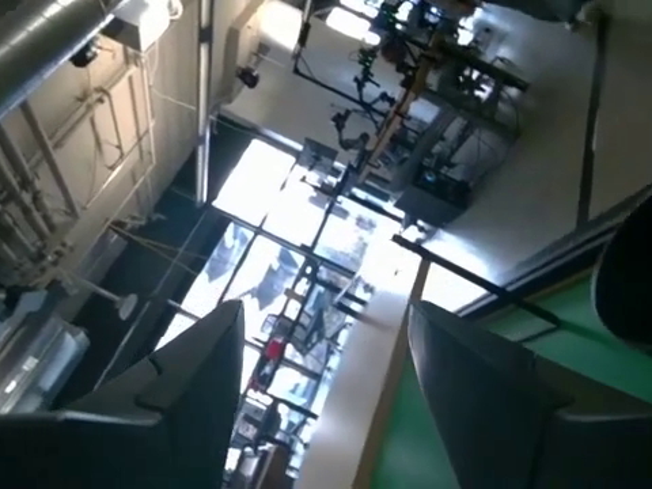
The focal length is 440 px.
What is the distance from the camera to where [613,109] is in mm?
2374

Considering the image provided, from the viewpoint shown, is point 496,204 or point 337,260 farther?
point 337,260

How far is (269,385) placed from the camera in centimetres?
455.9

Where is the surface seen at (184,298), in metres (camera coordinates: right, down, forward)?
(-1.585, 0.597, 4.836)

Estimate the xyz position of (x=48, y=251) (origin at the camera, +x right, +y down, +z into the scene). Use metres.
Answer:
(-2.487, 0.067, 3.785)

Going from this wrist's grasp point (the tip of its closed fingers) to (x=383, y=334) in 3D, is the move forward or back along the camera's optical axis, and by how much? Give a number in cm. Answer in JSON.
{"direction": "forward", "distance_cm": 31.8}

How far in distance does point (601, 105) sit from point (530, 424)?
2972mm

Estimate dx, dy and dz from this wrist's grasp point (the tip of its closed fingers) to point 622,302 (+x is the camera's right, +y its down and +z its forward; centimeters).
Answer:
(12.7, 0.7, 9.2)

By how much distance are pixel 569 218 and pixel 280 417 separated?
2.88m

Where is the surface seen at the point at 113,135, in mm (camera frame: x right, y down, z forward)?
(-2113, -1086, 4251)

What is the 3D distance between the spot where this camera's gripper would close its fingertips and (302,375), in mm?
4687

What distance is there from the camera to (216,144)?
5.23 m

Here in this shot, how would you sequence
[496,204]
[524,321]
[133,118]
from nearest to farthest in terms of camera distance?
[524,321], [496,204], [133,118]

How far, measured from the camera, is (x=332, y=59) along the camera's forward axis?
4.80 m

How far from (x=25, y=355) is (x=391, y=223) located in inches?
145.95

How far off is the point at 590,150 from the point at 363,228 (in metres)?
2.71

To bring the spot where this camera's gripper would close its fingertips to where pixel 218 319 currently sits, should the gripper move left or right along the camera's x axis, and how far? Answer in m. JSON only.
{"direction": "left", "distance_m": 0.025}

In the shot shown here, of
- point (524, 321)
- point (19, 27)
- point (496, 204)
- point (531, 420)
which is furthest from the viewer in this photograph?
point (496, 204)

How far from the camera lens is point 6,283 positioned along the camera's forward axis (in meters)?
3.49

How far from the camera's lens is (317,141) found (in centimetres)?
487.6

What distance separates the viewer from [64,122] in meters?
3.62

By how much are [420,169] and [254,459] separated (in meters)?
2.99

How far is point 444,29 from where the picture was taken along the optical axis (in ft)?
12.78

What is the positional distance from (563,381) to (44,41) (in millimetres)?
3157

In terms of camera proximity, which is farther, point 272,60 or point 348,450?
point 272,60

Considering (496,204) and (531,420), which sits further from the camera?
(496,204)

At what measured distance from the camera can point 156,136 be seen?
4.71 m
